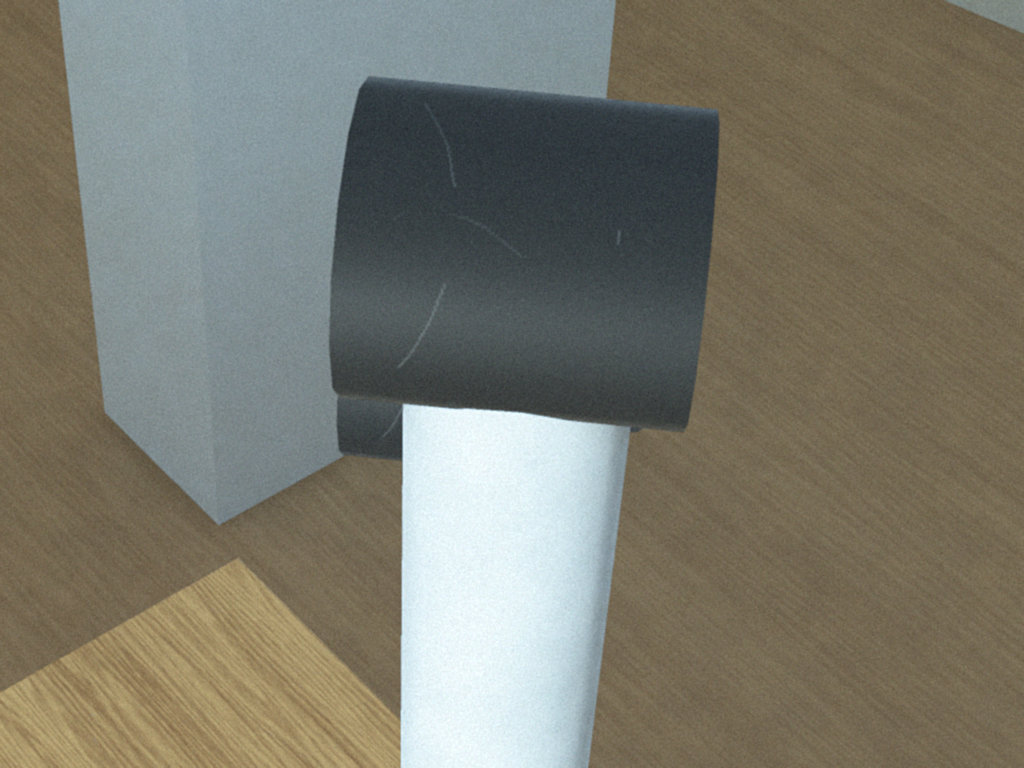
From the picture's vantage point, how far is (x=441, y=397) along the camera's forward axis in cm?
42.3

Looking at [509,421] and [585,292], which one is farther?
[509,421]

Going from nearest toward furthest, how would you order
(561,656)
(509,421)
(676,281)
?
(676,281) → (509,421) → (561,656)

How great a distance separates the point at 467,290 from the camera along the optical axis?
0.404m

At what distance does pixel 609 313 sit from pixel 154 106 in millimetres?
1819

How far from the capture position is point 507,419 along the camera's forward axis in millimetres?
435

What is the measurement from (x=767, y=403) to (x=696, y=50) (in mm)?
770

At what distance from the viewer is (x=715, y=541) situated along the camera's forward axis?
8.323 ft

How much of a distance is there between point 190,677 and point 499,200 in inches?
35.21

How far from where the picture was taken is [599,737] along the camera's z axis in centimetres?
232.0

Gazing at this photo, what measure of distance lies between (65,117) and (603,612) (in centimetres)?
268.0

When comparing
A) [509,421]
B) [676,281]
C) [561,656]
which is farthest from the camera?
[561,656]

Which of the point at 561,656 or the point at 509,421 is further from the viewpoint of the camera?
the point at 561,656

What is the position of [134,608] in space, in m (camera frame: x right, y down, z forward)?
(-0.423, 0.252, 2.419)

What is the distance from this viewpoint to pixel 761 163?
3.073m

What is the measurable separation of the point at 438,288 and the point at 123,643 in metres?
0.909

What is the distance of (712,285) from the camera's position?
287.3 cm

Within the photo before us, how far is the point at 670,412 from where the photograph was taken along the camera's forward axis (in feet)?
1.375

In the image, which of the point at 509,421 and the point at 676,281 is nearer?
the point at 676,281

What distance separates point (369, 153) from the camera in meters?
0.407

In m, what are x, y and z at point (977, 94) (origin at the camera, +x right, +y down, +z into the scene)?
(0.695, -0.432, 3.222)

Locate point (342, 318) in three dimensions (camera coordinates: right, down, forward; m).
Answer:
(-0.032, -0.012, 0.409)

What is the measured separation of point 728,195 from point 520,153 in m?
2.635
